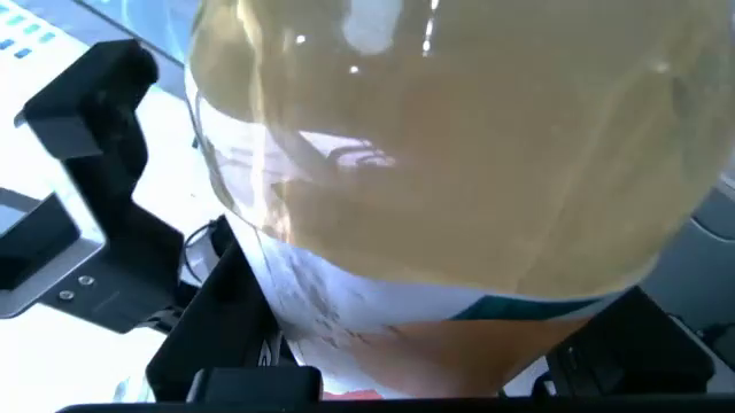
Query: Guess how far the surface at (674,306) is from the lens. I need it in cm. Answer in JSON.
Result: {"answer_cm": 103.2}
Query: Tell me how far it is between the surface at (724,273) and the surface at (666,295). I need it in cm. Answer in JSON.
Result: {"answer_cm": 14.2}
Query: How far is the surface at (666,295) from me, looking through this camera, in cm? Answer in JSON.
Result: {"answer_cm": 105.5}
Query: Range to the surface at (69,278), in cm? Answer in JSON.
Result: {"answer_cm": 22.7}
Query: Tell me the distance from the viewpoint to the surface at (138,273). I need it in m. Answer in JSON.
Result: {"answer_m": 0.242}
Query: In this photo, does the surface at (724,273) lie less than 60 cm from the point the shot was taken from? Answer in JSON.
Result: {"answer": false}
